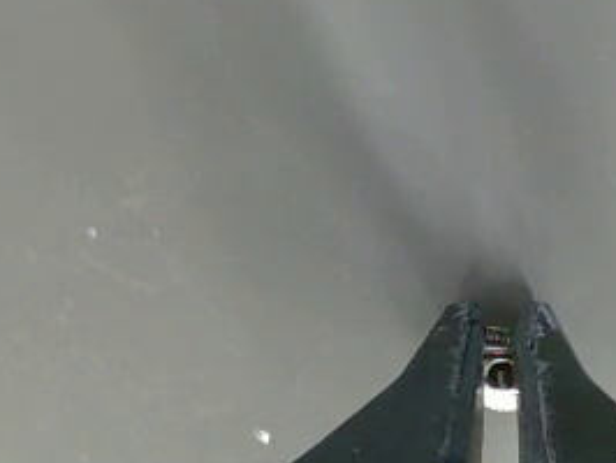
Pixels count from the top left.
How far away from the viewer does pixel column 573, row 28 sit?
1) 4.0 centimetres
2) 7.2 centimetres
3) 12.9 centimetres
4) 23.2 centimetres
3) 12.9 centimetres
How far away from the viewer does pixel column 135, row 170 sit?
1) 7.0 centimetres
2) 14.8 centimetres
2) 14.8 centimetres
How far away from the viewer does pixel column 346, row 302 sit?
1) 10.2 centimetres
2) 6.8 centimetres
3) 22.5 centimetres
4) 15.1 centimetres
4) 15.1 centimetres
